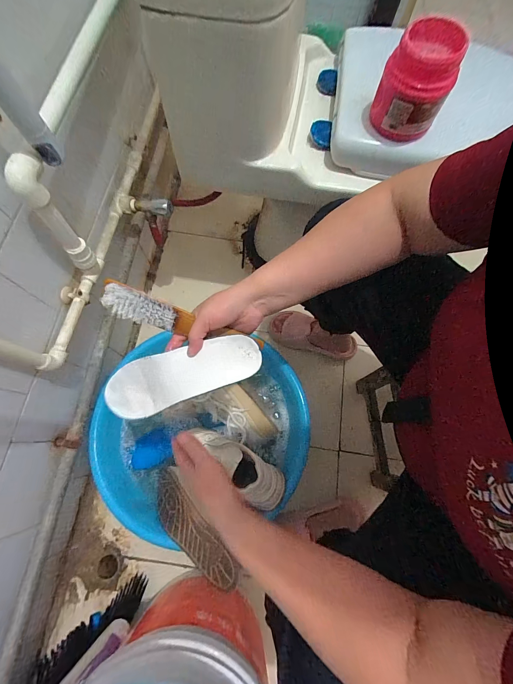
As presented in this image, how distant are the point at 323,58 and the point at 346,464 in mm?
941

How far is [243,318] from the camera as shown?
0.371m

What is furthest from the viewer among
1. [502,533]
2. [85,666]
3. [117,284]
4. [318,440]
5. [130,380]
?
[318,440]

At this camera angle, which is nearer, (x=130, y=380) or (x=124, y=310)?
(x=124, y=310)

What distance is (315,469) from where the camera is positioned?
0.742 meters

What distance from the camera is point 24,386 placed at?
1.561 ft

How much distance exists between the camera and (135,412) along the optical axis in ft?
1.337

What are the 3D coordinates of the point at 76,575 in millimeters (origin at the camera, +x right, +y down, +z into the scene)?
(-406, 527, 656)

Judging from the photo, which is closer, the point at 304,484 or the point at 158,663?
the point at 158,663

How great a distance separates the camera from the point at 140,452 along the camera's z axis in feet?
2.213

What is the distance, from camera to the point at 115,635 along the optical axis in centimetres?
53.0

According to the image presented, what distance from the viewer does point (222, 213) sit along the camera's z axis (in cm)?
93.2

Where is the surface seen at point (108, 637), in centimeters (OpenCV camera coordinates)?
(-27.0, 53.8, 52.9)

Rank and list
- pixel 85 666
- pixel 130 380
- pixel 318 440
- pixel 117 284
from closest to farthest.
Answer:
pixel 117 284, pixel 130 380, pixel 85 666, pixel 318 440

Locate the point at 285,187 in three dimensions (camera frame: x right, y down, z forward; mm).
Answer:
(54, -285, 536)

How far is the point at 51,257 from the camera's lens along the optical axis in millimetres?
498

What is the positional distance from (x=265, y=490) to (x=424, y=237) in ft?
1.579

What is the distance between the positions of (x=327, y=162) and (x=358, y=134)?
0.063 meters

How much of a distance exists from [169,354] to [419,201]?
333 millimetres

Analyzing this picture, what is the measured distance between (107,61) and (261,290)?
0.675 metres

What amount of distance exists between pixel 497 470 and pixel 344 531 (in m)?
0.431

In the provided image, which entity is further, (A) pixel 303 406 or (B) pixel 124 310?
(A) pixel 303 406

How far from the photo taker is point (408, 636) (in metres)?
0.230
